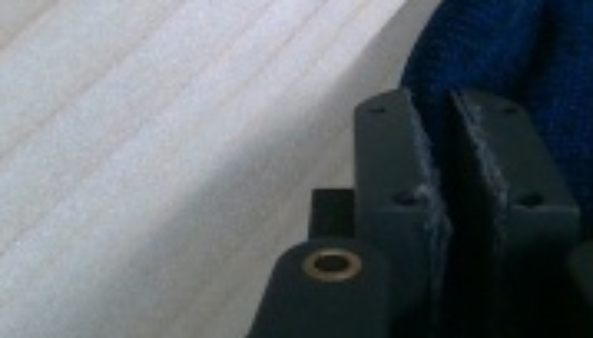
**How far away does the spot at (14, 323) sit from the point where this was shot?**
0.11 meters

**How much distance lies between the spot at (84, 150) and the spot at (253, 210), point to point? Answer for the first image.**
0.03 meters

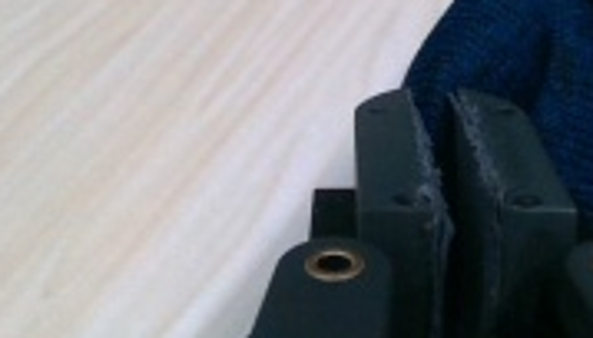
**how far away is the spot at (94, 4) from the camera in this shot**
0.38 meters

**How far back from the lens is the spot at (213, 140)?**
0.32 meters

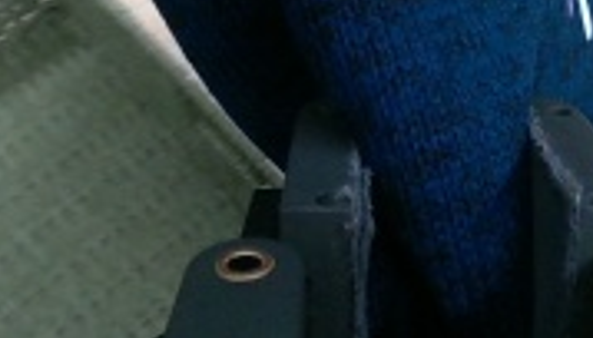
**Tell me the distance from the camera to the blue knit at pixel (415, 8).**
0.09 meters

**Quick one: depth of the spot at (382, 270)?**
0.09 meters

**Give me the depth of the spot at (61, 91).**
0.43 meters

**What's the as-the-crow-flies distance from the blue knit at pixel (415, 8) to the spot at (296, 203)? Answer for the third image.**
0.03 meters

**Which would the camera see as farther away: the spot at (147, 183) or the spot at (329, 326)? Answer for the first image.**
the spot at (147, 183)

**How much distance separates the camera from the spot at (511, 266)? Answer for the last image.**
0.09 meters

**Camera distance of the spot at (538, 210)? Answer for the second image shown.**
0.07 meters

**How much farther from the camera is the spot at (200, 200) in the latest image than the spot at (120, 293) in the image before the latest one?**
0.11 meters

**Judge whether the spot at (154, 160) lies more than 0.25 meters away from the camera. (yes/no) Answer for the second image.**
yes

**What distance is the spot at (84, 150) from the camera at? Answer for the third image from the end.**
0.12 meters

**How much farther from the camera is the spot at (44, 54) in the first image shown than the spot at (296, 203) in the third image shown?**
0.04 meters

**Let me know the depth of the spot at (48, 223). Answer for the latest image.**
0.41 meters

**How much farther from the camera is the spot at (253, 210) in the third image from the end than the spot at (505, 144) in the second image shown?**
0.03 meters

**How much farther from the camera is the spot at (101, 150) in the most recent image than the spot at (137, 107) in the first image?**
0.30 meters

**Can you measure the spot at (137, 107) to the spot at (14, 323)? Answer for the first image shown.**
0.04 meters

